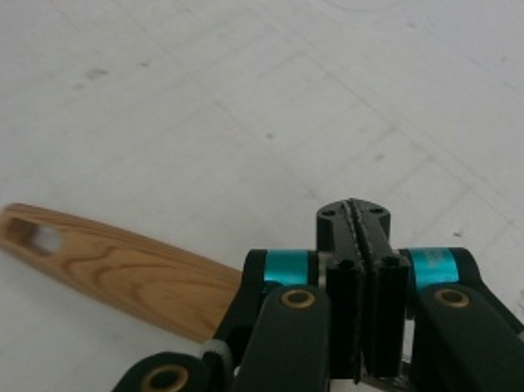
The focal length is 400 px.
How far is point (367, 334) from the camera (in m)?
0.078
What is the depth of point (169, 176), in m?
0.148
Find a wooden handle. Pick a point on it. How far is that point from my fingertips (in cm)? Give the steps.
Where the fingertips would meet: at (339, 242), depth: about 11.2 cm
Wooden handle: at (158, 281), depth: about 10.5 cm
Forward = object depth - fingertip depth = 10.5 - 11.2 = -0.7 cm
Right of the fingertips: about -4.8 cm
Down from the fingertips: about 1.0 cm
Total distance = sqrt(forward^2 + right^2 + down^2) = sqrt((-0.7)^2 + (-4.8)^2 + 1.0^2) = 5.0 cm
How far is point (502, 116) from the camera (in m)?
0.170
